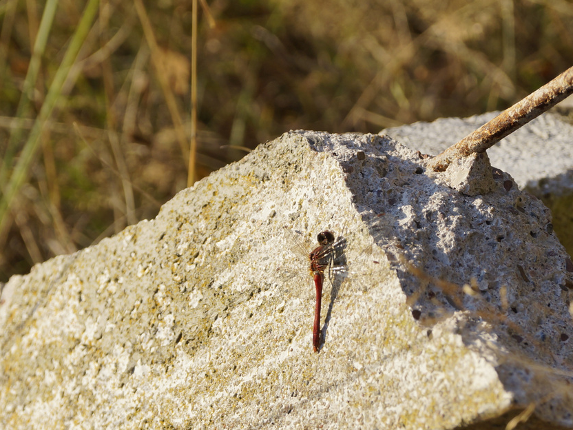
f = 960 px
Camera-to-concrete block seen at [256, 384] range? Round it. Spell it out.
Thirty-one centimetres
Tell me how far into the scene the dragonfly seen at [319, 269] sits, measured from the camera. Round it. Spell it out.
Thirty centimetres
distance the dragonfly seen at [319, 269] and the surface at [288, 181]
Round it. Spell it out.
Four centimetres
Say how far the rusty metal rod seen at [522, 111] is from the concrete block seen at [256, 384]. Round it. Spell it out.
Twelve centimetres
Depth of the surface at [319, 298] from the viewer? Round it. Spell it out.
Thirty centimetres
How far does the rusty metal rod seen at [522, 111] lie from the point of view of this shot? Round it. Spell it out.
Twenty-nine centimetres
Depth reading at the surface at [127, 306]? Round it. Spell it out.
Thirty-five centimetres
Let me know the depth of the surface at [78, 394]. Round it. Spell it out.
Thirty-six centimetres
